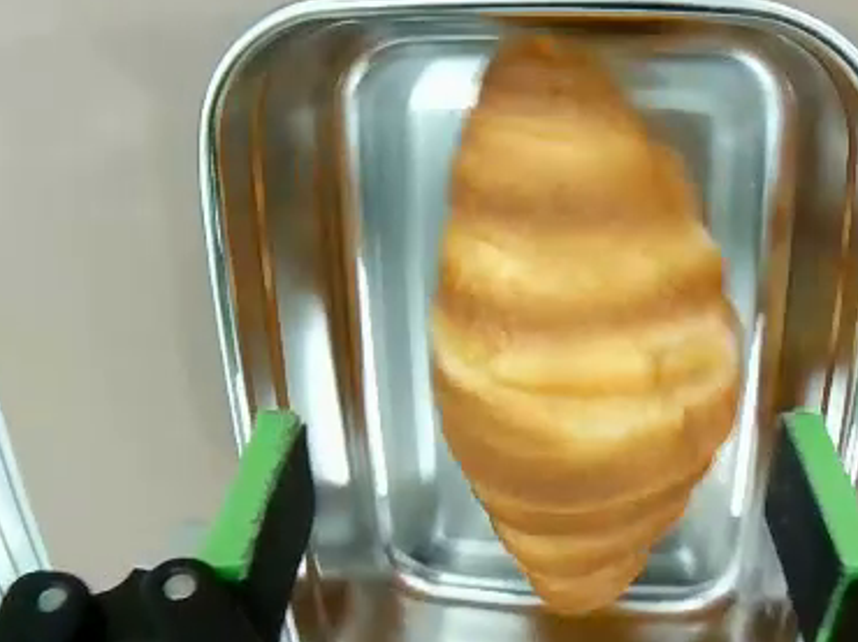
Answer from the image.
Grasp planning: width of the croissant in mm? around 60 mm
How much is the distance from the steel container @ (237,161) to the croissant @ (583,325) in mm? around 72 mm
